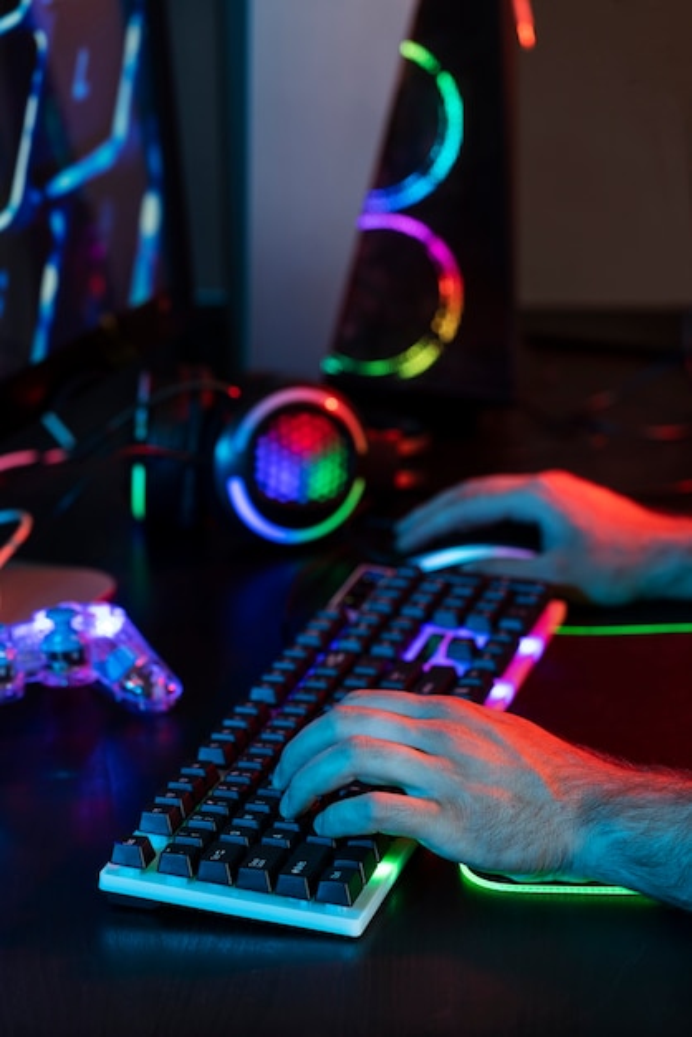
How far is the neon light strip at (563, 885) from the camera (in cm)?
114.9
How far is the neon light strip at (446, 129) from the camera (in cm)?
172.5
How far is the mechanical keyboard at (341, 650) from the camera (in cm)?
122.6
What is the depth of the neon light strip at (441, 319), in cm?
175.5
